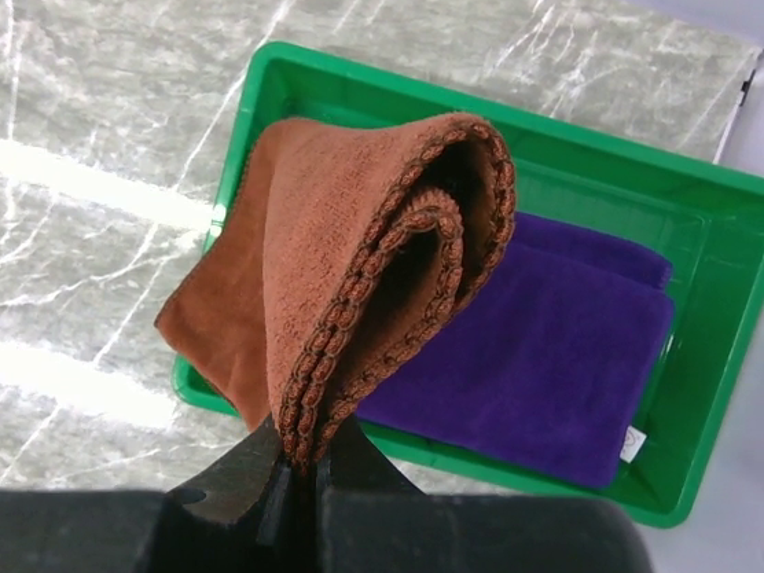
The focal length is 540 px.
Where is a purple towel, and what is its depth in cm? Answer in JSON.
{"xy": [533, 377], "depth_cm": 37.4}
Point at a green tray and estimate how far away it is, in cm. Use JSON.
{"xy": [691, 210], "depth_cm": 40.8}
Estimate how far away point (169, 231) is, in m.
0.42
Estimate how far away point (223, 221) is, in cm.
35.3
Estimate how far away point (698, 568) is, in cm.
43.1
